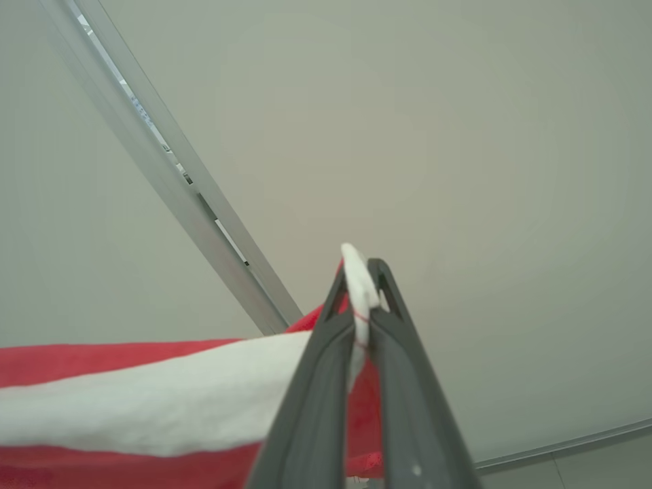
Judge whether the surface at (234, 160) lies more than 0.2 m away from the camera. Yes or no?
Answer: Yes.
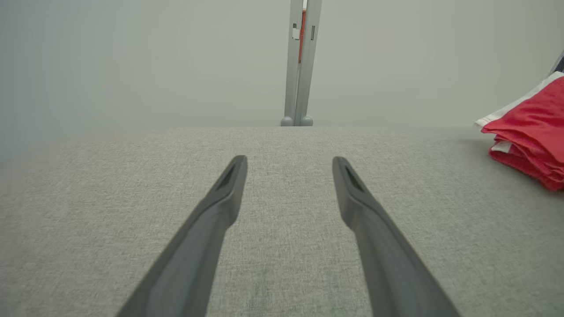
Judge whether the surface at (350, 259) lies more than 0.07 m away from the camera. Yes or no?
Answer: Yes.
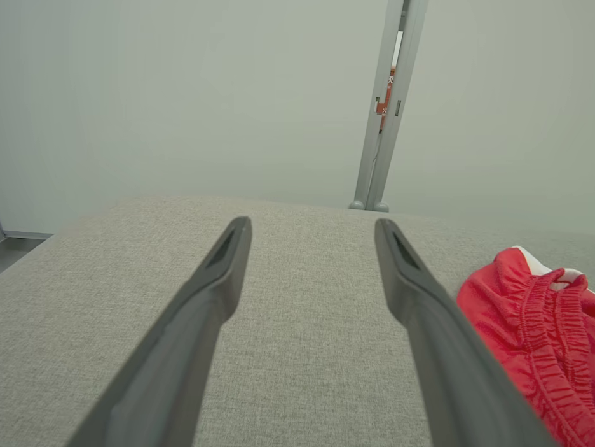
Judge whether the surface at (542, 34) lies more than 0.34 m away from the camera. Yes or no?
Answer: Yes.
